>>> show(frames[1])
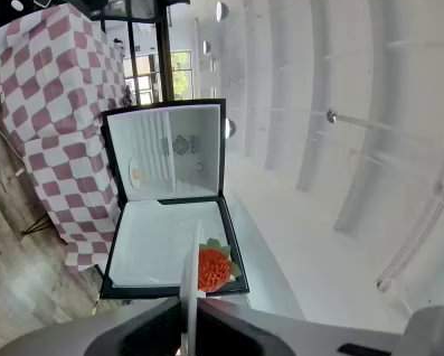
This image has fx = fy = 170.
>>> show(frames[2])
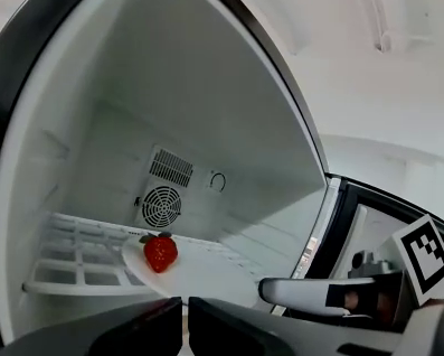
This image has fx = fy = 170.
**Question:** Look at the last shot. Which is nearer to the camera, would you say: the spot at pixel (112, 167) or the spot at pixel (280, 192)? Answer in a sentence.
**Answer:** Checking the spot at pixel (112, 167) against the spot at pixel (280, 192), the one with less depth is the spot at pixel (112, 167).

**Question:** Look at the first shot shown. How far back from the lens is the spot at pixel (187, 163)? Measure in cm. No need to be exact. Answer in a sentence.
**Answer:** The spot at pixel (187, 163) appears at a camera distance of 88 centimeters.

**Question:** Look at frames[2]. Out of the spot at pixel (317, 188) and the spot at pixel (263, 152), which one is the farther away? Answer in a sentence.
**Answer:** Of the spot at pixel (317, 188) and the spot at pixel (263, 152), the one farther from the camera is the spot at pixel (317, 188).

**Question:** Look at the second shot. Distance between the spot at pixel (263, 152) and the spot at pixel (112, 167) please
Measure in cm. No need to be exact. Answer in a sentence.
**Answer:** Measured in 3D, the distance from the spot at pixel (263, 152) to the spot at pixel (112, 167) is 23 centimeters.

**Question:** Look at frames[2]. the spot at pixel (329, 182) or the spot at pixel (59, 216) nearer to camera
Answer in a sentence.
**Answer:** Looking at the spot at pixel (329, 182) and the spot at pixel (59, 216), what sits nearer the lens is the spot at pixel (59, 216).

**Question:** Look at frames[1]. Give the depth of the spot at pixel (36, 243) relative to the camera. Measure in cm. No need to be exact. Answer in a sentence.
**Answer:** Relative to the camera, the spot at pixel (36, 243) sits at a depth of 60 centimeters.

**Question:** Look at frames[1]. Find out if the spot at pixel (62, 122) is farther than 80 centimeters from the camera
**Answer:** No.

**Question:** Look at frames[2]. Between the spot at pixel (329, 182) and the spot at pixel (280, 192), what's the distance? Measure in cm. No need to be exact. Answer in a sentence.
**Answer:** The segment joining the spot at pixel (329, 182) and the spot at pixel (280, 192) has a length of 9 centimeters.

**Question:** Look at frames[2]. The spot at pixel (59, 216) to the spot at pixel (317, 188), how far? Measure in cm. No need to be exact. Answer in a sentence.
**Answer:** Measured point to point, the spot at pixel (59, 216) and the spot at pixel (317, 188) are 41 centimeters apart.

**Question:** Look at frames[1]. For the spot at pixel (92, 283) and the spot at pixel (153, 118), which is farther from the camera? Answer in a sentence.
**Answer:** Of the spot at pixel (92, 283) and the spot at pixel (153, 118), the more remote from the camera is the spot at pixel (92, 283).

